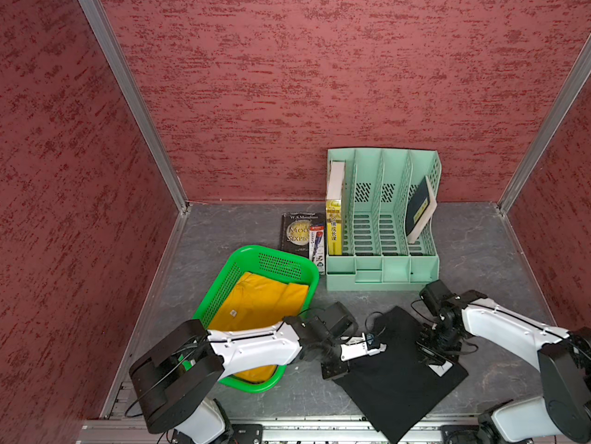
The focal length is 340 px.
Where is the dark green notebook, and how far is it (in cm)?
(421, 203), 102.8 cm
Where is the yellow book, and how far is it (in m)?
(334, 198), 0.867 m
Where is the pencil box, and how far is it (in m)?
(317, 234), 1.094 m
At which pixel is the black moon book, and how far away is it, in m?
(295, 225), 1.139 m
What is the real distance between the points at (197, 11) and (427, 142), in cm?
71.8
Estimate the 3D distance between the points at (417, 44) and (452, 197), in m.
0.594
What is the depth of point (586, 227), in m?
0.884
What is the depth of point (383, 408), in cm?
78.6
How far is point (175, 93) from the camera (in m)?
0.952
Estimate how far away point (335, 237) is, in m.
0.971
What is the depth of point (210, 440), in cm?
62.6
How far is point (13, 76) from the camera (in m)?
0.600
